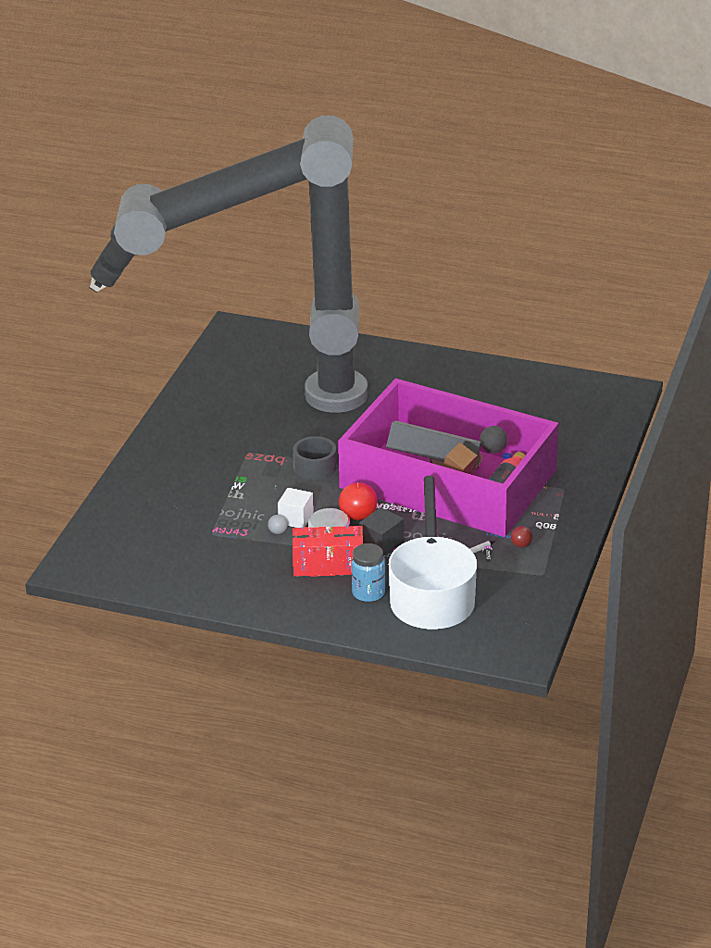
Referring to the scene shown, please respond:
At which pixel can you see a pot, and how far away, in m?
(432, 575), 4.371 m

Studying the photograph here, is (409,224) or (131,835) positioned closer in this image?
(131,835)

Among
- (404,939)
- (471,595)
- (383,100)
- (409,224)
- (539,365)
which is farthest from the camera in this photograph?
(383,100)

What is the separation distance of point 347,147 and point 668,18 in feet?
11.366

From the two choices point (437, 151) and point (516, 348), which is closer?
point (516, 348)

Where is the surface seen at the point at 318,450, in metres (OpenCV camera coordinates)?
(-0.080, -0.050, 4.701)

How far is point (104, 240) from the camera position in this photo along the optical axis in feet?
23.014

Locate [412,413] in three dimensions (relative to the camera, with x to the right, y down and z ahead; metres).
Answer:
(0.122, -0.130, 4.747)

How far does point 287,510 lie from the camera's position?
4492 mm

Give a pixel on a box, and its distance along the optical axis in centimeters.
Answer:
(383, 530), 440.2 centimeters

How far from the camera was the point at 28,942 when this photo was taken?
15.185 ft

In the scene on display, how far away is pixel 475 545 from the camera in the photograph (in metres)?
4.452

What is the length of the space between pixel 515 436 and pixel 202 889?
117.9 centimetres

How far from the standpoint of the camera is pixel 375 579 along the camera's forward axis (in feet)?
14.031

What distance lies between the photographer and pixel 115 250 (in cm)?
462.7

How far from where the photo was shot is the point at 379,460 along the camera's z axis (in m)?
4.525

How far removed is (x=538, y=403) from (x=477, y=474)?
30.6 centimetres

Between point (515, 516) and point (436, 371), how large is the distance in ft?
1.935

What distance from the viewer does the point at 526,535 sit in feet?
14.496
